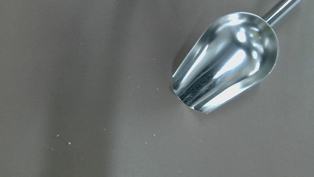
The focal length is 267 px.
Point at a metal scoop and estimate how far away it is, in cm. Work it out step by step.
Pixel: (228, 63)
Endpoints: (230, 14), (276, 60)
Size in the image = sqrt((276 - 230)^2 + (60 - 14)^2) = 65 px
True size ≈ 8.3 cm
Depth = focal length * true size / size in the image = 267 * 8.3 / 65 = 34.1 cm
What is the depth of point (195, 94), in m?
0.355
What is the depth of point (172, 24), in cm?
37.9
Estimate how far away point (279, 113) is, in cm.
37.3
